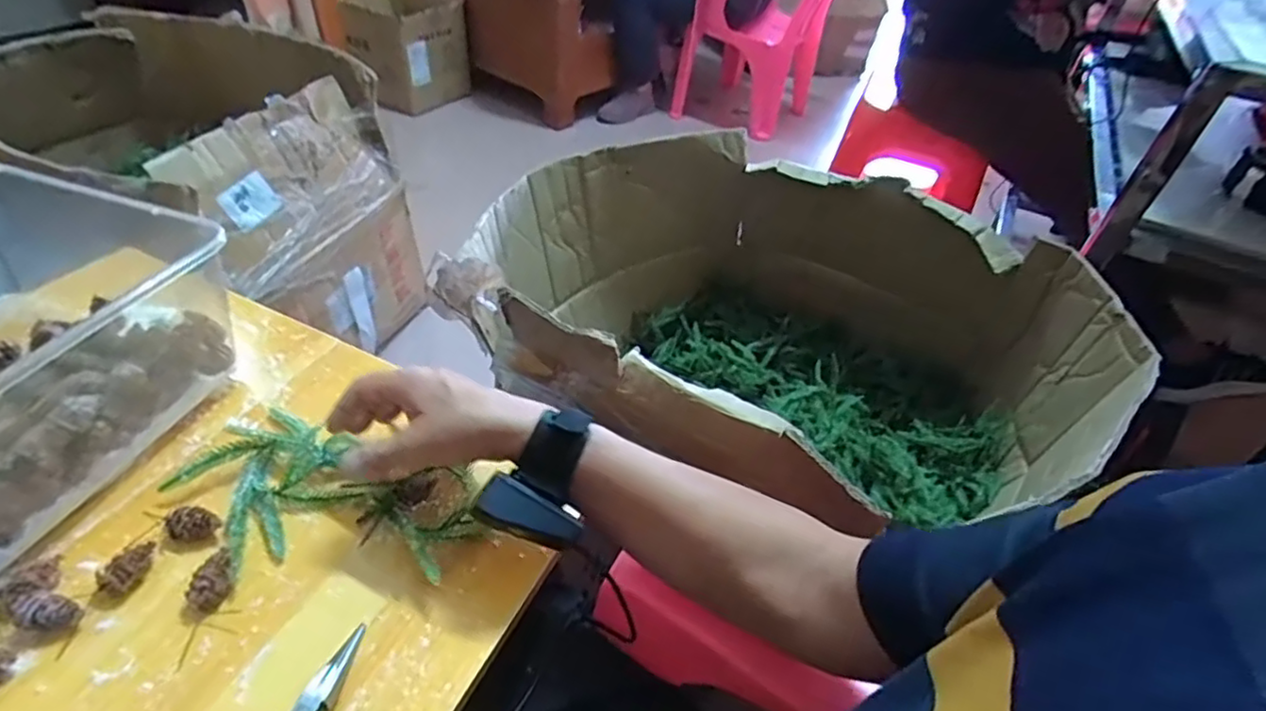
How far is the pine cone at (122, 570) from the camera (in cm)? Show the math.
Opposite edges: (99, 591), (156, 542)
Real size ≈ 4.9 cm
Size in pixels = √((156 − 99)² + (591 − 542)²) = 75 px
Focal length ≈ 650 px
Depth = focal length × real size ÷ size in pixels = 650 × 4.9 ÷ 75 = 42.5 cm
